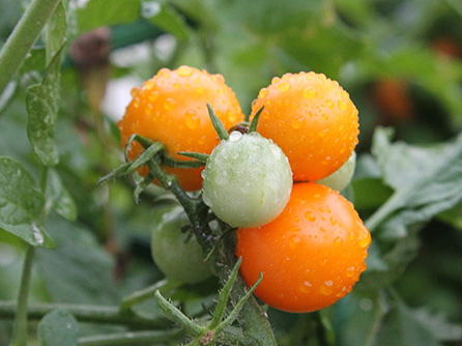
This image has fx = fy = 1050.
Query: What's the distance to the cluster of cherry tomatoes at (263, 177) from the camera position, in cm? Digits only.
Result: 21.2
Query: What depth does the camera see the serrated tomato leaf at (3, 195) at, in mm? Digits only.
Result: 244
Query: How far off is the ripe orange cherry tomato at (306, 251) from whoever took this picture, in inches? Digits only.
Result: 8.7
